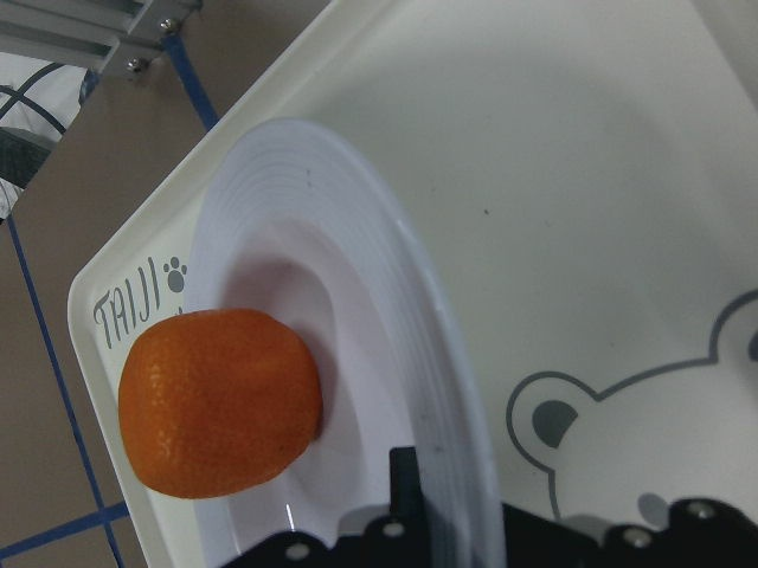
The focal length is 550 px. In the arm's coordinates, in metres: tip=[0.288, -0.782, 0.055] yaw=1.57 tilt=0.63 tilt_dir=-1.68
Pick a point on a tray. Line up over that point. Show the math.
Tray: at (569, 212)
Where the gripper would land: (491, 437)
Error right in the image: about 0.029 m
Error up in the image: about 0.078 m
Image right, in the arm's axes = (cos(yaw), sin(yaw)) = (cos(1.57), sin(1.57)) = (0.001, 1.000)
Image up, in the arm's axes = (-sin(yaw), cos(yaw)) = (-1.000, 0.001)
Move = error right * image right + error up * image up = 0.029 * (0.001, 1.000) + 0.078 * (-1.000, 0.001) = (-0.078, 0.029) m
Target = tip + move = (0.288, -0.782) + (-0.078, 0.029) = (0.210, -0.753) m
Distance to move = sqrt((-0.078)^2 + 0.029^2) = 0.083 m
Lined up to begin with (within 0.02 m)? 0.083 >= 0.02, so no
